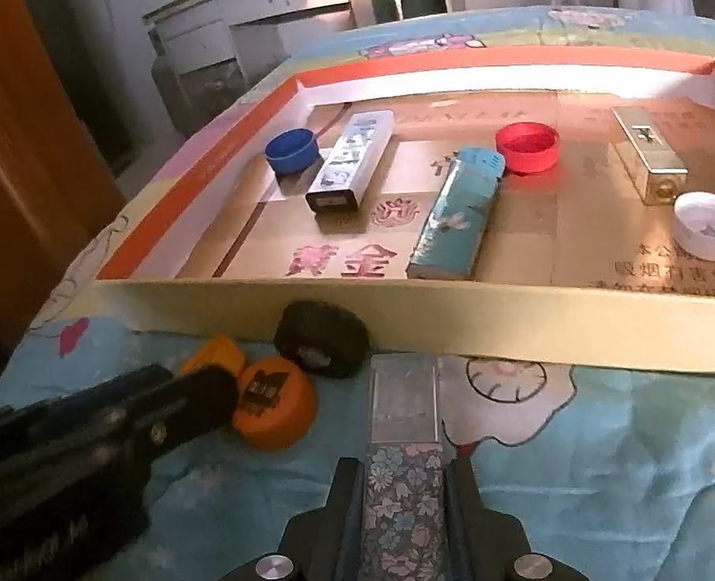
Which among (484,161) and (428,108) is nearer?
(484,161)

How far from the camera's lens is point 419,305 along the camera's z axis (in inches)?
5.52

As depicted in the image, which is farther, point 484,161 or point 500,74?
point 500,74

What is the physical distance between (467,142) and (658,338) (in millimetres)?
162

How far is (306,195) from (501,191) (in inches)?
3.55

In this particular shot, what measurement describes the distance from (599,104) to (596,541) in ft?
0.829

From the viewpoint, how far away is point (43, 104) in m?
0.265

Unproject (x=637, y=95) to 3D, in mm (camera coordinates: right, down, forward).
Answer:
(172, -130, 257)

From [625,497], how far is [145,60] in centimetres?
290.8

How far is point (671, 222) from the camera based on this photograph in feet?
0.555

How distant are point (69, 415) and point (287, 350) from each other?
3.05 inches

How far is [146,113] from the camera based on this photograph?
2.575m

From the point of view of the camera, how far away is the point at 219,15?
5.295ft

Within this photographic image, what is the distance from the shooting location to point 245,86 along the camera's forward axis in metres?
1.876

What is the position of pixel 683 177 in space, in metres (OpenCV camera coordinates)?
(0.131, -0.051, 0.165)

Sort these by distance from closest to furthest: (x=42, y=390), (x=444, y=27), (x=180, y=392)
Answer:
(x=180, y=392) < (x=42, y=390) < (x=444, y=27)

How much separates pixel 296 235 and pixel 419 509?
15.2 cm

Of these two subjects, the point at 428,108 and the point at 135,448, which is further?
the point at 428,108

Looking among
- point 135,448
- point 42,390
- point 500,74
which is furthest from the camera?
point 500,74

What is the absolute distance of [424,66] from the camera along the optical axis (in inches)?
12.04

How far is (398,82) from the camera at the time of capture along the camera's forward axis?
0.320m

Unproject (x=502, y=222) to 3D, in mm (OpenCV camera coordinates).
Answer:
(58, -29, 193)

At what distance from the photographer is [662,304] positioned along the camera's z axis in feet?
0.356
